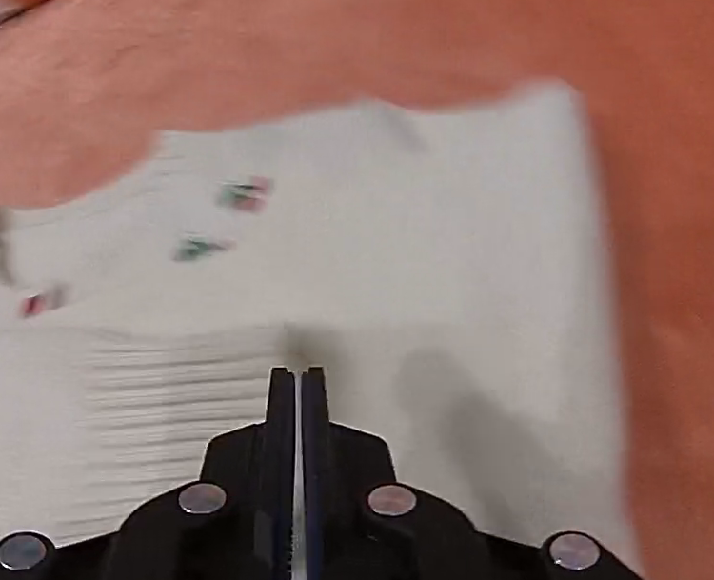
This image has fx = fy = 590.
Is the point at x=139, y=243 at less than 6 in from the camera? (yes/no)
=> No
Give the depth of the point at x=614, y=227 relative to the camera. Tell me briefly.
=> Its depth is about 7.5 in.
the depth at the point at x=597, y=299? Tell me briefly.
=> 6.8 in, roughly.
